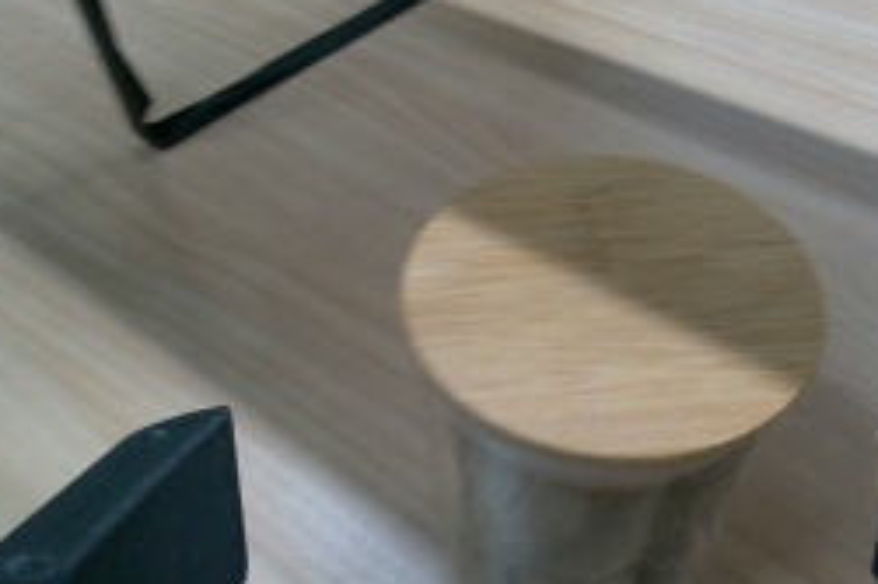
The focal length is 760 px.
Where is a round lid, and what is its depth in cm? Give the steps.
Position in the image: (613, 298)
Edges: (404, 309), (823, 309)
Apparent size = 823 - 404 = 419 px
True size: about 6.6 cm
Depth = focal length * true size / apparent size = 760 * 6.6 / 419 = 12.0 cm
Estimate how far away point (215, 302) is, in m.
0.242
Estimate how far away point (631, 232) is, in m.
0.130
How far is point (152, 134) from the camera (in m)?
0.288
